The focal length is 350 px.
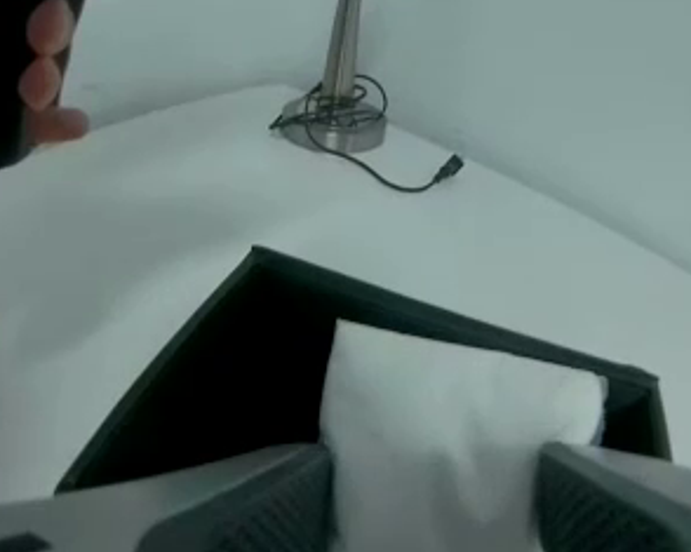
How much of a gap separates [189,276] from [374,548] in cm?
26.3

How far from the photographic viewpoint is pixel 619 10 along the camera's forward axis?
27.2 cm

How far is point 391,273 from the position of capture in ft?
1.012

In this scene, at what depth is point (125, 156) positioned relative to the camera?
1.417 ft

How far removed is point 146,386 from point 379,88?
525mm

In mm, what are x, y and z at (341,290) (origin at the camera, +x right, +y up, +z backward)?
(-2, -6, -157)

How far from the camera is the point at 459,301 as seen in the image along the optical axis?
28.8 centimetres

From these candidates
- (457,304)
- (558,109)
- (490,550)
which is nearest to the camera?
(490,550)

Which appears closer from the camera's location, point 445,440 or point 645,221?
point 445,440

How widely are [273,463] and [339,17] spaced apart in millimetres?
472

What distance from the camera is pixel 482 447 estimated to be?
8.7 cm

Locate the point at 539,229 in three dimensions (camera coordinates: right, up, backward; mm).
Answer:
(223, 56, -368)

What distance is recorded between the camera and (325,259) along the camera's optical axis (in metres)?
0.318

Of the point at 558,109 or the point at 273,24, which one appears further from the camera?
the point at 273,24

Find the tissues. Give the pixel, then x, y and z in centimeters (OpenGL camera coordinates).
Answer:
[445,405], at (2.7, -3.7, -9.4)

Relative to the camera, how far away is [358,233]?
0.344 meters

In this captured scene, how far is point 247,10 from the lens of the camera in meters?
0.552

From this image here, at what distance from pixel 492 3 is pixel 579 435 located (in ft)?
1.714
